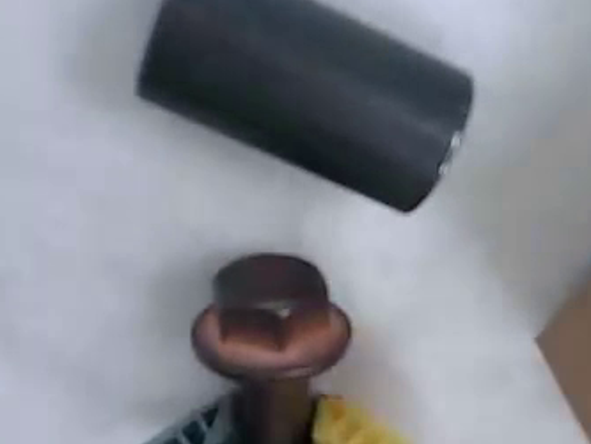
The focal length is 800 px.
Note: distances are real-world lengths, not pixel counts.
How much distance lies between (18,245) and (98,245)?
11 mm

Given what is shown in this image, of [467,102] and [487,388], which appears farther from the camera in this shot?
[487,388]

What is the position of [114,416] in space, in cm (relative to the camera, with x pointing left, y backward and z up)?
(2.8, -12.1, -3.0)

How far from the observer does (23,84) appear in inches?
4.11

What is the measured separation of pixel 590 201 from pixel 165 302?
60mm

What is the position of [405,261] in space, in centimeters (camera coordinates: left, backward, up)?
(-1.5, -11.2, -0.6)

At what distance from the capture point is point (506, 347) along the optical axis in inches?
4.57

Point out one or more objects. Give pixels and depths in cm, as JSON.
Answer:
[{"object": "black sleeve", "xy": [304, 77], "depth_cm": 9.0}, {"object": "copper bolt", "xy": [268, 388], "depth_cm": 10.7}]

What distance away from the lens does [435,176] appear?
93 millimetres

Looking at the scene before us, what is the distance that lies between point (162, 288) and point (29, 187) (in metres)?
0.022

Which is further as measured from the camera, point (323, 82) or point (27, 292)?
point (27, 292)

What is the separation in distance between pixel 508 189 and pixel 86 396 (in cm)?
6.9

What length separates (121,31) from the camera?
102 millimetres

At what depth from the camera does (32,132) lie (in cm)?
10.6

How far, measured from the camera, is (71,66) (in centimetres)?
10.4

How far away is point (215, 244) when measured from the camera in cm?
11.1

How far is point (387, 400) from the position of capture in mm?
119
